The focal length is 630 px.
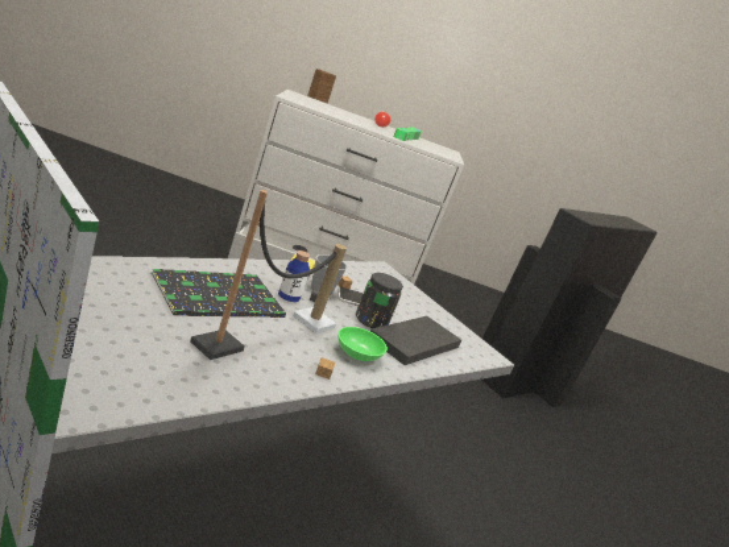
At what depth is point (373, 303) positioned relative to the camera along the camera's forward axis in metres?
1.438

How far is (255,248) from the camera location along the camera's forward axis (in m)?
2.462

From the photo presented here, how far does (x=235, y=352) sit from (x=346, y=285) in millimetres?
488

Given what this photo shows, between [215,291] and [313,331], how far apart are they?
224mm

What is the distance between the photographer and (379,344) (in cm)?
135.5

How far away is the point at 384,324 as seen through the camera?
4.804 ft

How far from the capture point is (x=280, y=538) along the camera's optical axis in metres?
1.626

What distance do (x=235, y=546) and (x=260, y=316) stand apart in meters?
0.628

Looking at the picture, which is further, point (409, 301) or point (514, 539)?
point (514, 539)

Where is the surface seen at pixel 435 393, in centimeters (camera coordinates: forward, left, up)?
(255.6, -28.6, -48.2)

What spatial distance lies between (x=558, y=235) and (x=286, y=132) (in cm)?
114.1

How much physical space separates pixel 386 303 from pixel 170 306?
1.559 feet

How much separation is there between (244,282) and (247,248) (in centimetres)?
34.7

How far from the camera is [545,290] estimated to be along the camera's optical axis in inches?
100.76

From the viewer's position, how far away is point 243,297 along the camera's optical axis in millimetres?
1361

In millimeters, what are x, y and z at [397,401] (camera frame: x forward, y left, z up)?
(2404, -124, -484)

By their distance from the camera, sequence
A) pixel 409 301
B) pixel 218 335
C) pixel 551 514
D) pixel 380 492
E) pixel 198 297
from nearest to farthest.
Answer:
pixel 218 335
pixel 198 297
pixel 409 301
pixel 380 492
pixel 551 514

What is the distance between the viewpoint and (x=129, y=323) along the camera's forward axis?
1143 millimetres

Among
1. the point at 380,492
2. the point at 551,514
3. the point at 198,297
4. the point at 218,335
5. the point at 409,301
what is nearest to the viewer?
the point at 218,335

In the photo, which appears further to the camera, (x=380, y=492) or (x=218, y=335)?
(x=380, y=492)

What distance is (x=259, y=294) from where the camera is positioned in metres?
1.397

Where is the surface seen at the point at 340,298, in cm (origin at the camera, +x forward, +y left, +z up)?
(153.4, 5.8, -6.1)
